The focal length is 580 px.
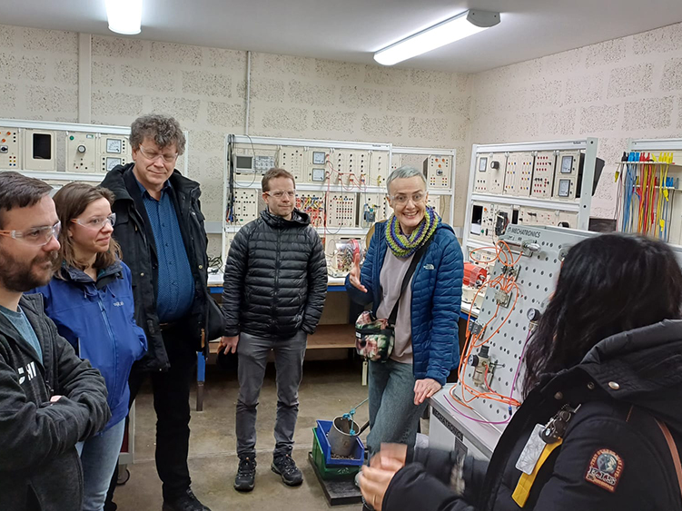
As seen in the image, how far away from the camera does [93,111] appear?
4.87 metres

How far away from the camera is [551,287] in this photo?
5.83 feet

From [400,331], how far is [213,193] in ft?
10.5

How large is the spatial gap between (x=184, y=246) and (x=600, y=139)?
3332mm

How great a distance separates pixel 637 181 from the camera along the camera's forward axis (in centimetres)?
328

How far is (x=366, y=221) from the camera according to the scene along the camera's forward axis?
16.8 ft

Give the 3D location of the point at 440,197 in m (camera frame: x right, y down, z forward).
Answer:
(0.96, -0.56, 5.54)

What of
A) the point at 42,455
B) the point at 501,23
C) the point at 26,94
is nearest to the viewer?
the point at 42,455

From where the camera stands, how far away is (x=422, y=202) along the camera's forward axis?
2.42 m

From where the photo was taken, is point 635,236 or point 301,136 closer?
point 635,236

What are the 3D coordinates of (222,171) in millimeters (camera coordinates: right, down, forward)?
(-1046, -749, 5158)

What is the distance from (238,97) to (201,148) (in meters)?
0.57

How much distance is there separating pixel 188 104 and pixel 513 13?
281cm

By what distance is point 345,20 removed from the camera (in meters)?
3.99

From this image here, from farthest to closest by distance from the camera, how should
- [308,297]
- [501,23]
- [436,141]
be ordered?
1. [436,141]
2. [501,23]
3. [308,297]

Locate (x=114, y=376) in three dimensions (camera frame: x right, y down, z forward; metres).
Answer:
(-0.71, 0.38, 1.84)

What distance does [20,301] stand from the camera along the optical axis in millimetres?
1465

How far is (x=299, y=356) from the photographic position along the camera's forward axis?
3.08 meters

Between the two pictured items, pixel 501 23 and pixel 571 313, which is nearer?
pixel 571 313

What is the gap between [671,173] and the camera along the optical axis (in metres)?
3.14

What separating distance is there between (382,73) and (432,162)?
99 cm

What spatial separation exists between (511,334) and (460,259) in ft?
1.70

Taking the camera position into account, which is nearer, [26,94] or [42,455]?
[42,455]
